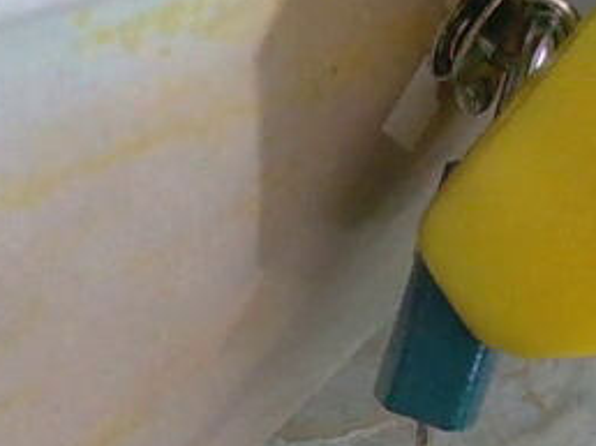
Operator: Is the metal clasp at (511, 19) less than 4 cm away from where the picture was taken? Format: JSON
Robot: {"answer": false}
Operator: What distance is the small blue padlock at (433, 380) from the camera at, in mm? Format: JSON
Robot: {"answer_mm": 84}
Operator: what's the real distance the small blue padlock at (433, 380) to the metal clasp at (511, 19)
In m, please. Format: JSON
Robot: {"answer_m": 0.036}
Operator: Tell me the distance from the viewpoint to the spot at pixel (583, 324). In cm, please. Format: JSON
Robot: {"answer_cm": 7.3}
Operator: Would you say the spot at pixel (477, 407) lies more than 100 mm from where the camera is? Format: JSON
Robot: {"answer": false}
